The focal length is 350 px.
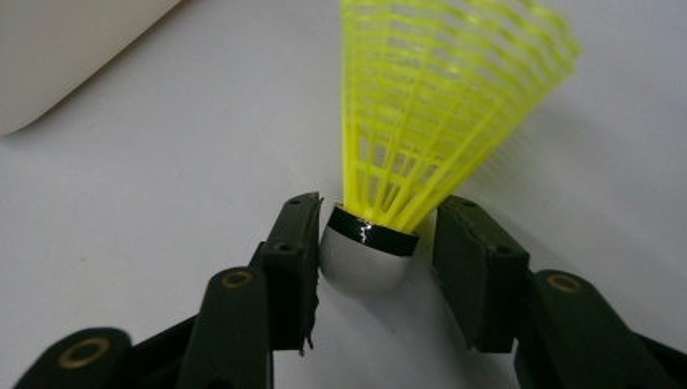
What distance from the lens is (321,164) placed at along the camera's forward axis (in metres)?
0.128

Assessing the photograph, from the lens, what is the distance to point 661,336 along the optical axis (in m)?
0.094

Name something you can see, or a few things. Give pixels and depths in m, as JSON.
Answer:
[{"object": "yellow plastic shuttlecock", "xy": [438, 104], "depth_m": 0.072}]

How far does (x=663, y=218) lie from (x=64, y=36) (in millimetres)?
214

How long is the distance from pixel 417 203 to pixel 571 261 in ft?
0.197

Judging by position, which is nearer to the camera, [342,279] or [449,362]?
[342,279]

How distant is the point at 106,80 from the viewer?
0.529 feet

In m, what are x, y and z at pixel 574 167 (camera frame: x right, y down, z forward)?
(0.074, -0.008, 0.111)

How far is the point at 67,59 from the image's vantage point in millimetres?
141

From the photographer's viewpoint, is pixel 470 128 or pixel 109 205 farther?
pixel 109 205

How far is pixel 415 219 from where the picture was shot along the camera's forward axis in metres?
0.080

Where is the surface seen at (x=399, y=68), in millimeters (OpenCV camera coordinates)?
(12, -26, 73)

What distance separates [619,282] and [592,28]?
0.088m

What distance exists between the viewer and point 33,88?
141mm

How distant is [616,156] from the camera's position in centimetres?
11.0

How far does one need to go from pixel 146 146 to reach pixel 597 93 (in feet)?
0.557

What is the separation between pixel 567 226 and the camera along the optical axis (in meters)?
0.107

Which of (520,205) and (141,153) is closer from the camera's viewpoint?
(520,205)
